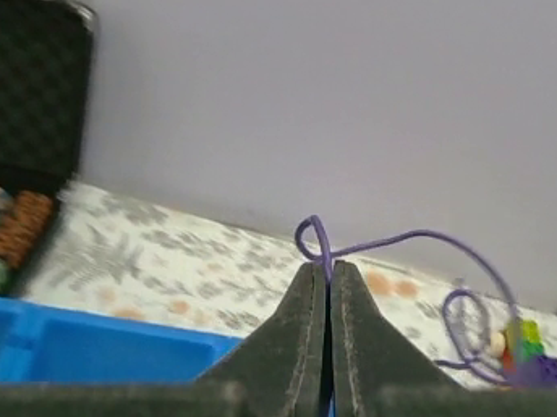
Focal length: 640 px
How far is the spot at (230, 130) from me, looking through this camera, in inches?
Around 28.8 inches.
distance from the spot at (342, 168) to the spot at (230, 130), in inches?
~5.3 inches
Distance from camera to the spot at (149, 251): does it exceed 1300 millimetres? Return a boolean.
false
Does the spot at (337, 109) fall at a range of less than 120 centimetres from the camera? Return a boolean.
true
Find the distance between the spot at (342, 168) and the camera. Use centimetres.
73.8 centimetres.
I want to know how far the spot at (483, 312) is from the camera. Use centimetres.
77.1 centimetres, roughly.
